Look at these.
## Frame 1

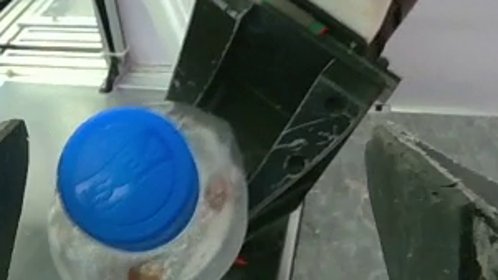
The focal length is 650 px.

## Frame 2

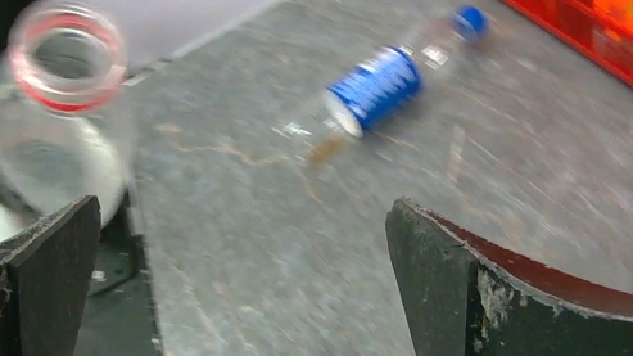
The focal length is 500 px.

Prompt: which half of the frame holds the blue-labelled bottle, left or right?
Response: right

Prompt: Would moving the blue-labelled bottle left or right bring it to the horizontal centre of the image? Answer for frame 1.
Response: right

